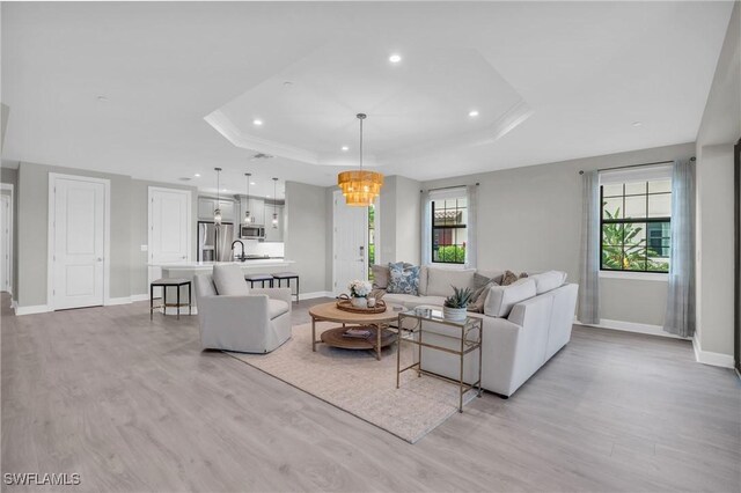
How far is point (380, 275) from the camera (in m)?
5.477
